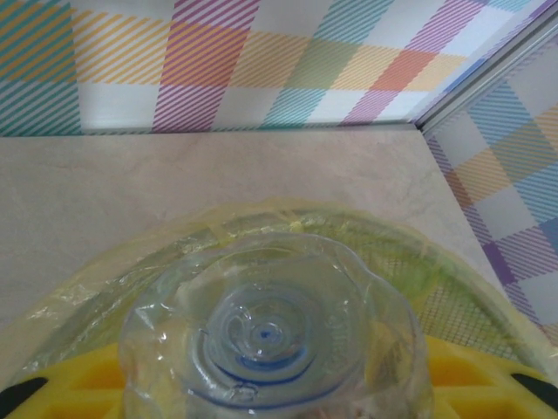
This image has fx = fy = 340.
(1) distance camera pixel (177, 175)
A. 96.6 centimetres
B. 21.2 centimetres
C. 45.3 centimetres
Solution: C
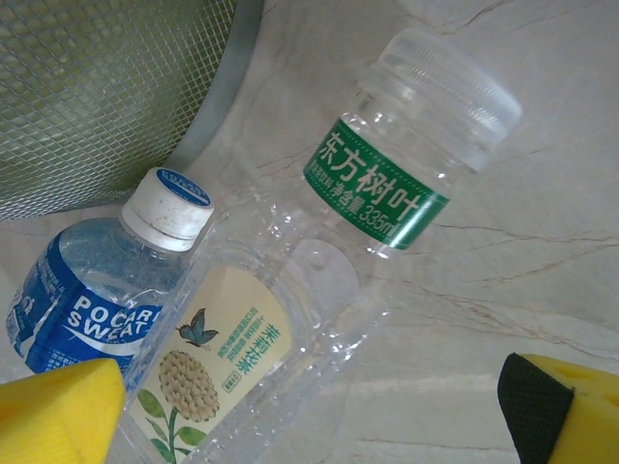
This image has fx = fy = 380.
(2) distance camera pixel (250, 190)
A. 16.7 centimetres
B. 32.6 centimetres
Solution: A
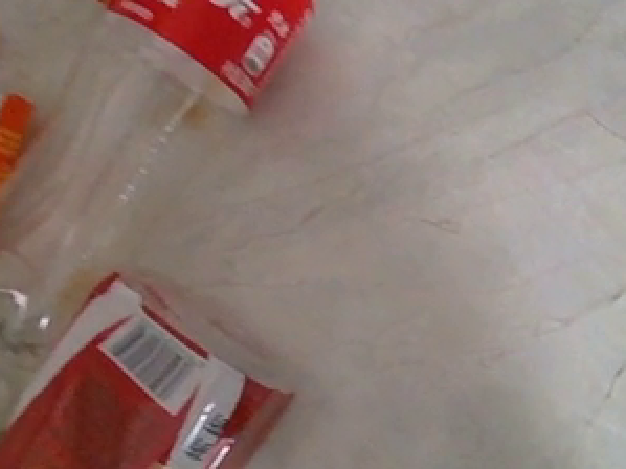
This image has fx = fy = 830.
(3) distance camera pixel (237, 74)
A. 4.0 centimetres
B. 14.7 centimetres
C. 7.6 centimetres
D. 28.3 centimetres
Solution: D
